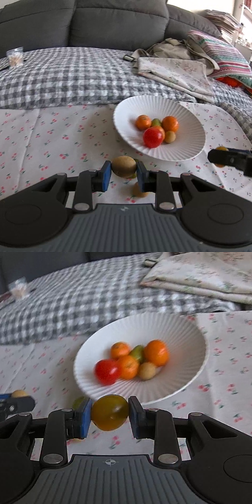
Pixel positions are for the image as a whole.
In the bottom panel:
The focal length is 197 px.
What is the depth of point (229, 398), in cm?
23.0
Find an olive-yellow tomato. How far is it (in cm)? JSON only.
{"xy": [110, 412], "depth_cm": 12.7}
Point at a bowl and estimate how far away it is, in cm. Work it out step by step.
Position in the image: (189, 335)
Opposite edges: (74, 379), (205, 341)
Size in pixels = sqrt((205 - 74)^2 + (379 - 341)^2) = 136 px
Physical size: about 20.8 cm
Depth = focal length * physical size / size in pixels = 197 * 20.8 / 136 = 30.1 cm
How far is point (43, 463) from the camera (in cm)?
5.5
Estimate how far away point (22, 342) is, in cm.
51.9
